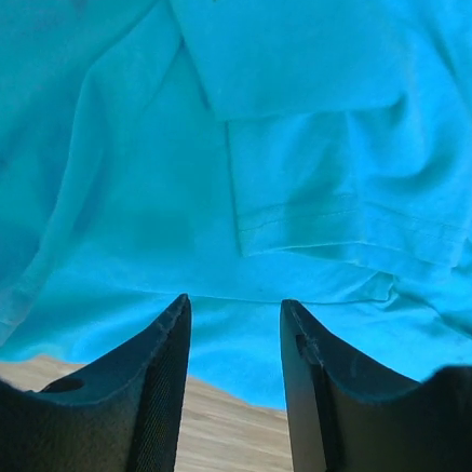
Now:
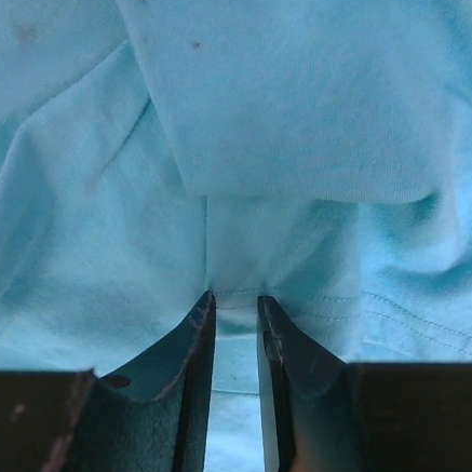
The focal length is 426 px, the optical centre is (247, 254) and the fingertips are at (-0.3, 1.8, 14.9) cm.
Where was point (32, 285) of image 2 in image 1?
[94, 214]
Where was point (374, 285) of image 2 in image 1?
[365, 193]
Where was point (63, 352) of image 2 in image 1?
[120, 274]
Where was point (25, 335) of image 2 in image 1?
[89, 260]
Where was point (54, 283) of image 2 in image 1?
[112, 210]
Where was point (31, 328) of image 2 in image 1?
[94, 253]
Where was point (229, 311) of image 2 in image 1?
[259, 228]
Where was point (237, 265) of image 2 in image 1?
[257, 180]
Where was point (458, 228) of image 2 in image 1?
[424, 134]
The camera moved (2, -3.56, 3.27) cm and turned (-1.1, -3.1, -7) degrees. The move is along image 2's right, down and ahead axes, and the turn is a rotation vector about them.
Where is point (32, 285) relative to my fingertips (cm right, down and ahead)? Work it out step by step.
Same point in image 1: (94, 214)
Lens distortion: small
Without the rotation = (94, 214) rotated by (1.1, 3.1, 7) degrees = (126, 190)
Shift in y = 190 − 285 = -95 px
Pixels from centre = 190 − 254 = -64 px
Depth = (focal length × move down − pixels from centre × move ahead) ÷ shift = (426 × (-3.56) − (-64) × 3.27) ÷ (-95) = (-1516.56 − (-209.28)) ÷ (-95) = -1307.28 ÷ (-95) = 13.8 cm
Right of the camera = (x − centre x) × depth ÷ focal length = (32 − 247) × 13.8 ÷ 426 = -7.0 cm
Down from the camera = (y − centre y) × depth ÷ focal length = (285 − 254) × 13.8 ÷ 426 = 1.0 cm
From the fingertips = (right, down, depth) − fingertips = (-7.0, 1.0, 13.8) − (-0.3, 1.8, 14.9) = (-6.7, -0.8, -1.1) cm
Is that point where the fingertips would close? no
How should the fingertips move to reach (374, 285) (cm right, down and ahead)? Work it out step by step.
Same point in image 1: (365, 193)
Lens distortion: small
Without the rotation = (365, 193) rotated by (1.1, 3.1, 7) degrees = (398, 200)
Shift in y = 200 − 285 = -85 px
Pixels from centre = 200 − 254 = -54 px
Depth = (focal length × move down − pixels from centre × move ahead) ÷ shift = (426 × (-3.56) − (-54) × 3.27) ÷ (-85) = (-1516.56 − (-176.58)) ÷ (-85) = -1339.98 ÷ (-85) = 15.8 cm
Right of the camera = (x − centre x) × depth ÷ focal length = (374 − 247) × 15.8 ÷ 426 = 4.7 cm
Down from the camera = (y − centre y) × depth ÷ focal length = (285 − 254) × 15.8 ÷ 426 = 1.1 cm
From the fingertips = (right, down, depth) − fingertips = (4.7, 1.1, 15.8) − (-0.3, 1.8, 14.9) = (5.0, -0.7, 0.9) cm
Is that point where the fingertips would close? no
